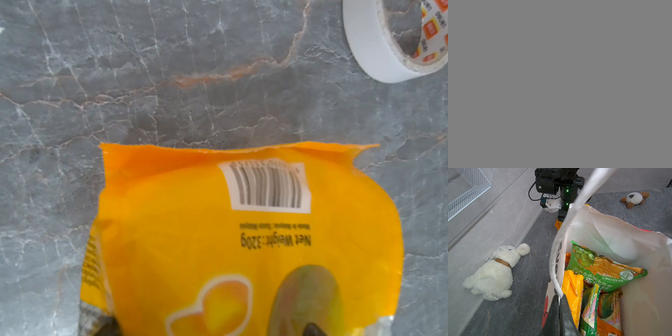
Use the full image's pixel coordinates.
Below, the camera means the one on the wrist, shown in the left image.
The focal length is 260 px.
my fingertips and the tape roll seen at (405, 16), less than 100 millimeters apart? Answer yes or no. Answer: No
